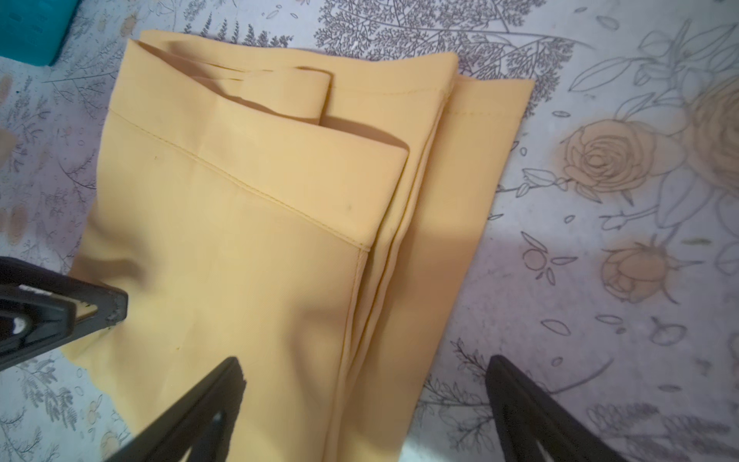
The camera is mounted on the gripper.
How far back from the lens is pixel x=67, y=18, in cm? about 26.0 centimetres
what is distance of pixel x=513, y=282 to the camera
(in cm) about 10.2 centimetres
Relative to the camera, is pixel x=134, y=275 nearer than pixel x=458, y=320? no
